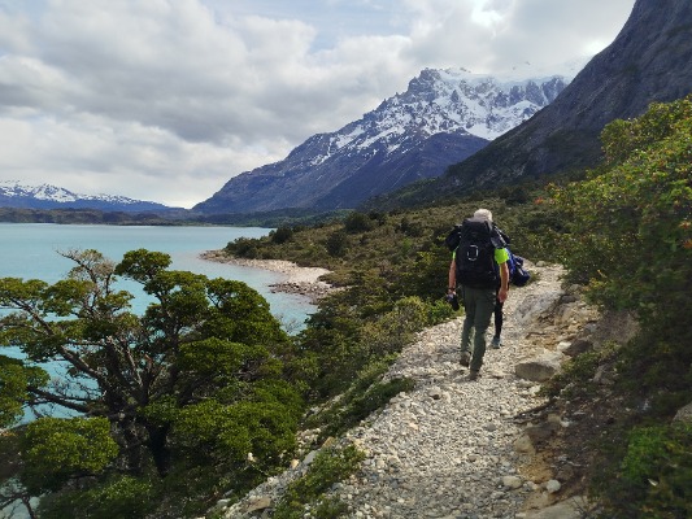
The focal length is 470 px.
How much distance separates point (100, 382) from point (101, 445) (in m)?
4.10

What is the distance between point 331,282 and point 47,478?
1531 inches

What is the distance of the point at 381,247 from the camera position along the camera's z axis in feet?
200

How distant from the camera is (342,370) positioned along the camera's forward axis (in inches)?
667

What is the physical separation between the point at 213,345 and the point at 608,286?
10939 millimetres

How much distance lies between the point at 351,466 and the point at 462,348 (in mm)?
3870

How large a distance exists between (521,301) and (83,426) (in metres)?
13.3

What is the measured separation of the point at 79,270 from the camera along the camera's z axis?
642 inches

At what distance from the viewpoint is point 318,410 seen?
1411cm

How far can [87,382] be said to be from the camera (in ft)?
77.6

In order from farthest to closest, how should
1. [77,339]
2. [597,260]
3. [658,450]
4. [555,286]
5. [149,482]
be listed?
[555,286] > [77,339] > [149,482] > [597,260] > [658,450]

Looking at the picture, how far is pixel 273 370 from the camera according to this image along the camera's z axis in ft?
50.5

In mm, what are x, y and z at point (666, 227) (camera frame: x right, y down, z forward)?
(3066, -303, 4496)

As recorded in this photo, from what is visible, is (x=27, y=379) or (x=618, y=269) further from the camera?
(x=27, y=379)

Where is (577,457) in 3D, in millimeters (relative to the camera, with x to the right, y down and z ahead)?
(2946, 2525, 5995)

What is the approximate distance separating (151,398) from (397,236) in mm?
52107

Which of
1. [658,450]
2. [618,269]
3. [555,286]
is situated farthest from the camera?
[555,286]

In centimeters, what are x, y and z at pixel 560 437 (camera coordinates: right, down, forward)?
(302, 252, 663)

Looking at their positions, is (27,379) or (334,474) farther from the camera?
(27,379)

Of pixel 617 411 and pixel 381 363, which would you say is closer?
pixel 617 411

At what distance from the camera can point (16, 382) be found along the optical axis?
476 inches

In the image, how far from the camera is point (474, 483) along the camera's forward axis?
20.7 ft

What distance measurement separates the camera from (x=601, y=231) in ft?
19.5
